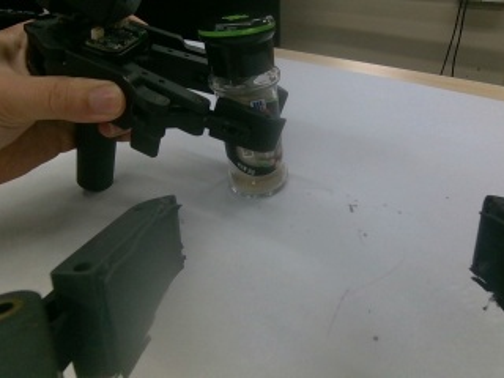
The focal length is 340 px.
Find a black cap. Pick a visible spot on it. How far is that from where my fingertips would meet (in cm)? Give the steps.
Where the fingertips would meet: pixel (322, 208), depth ~ 11.2 cm
Black cap: pixel (237, 37), depth ~ 17.1 cm
Ahead = object depth - fingertip depth = 17.1 - 11.2 = 5.9 cm
Right of the fingertips ~ -3.8 cm
Down from the fingertips ~ -8.2 cm
Total distance = sqrt(ahead**2 + right**2 + down**2) = sqrt(5.9**2 + (-3.8)**2 + (-8.2)**2) = 10.8 cm
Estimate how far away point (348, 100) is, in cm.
35.1
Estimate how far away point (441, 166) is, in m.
0.251
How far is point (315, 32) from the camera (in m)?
1.528
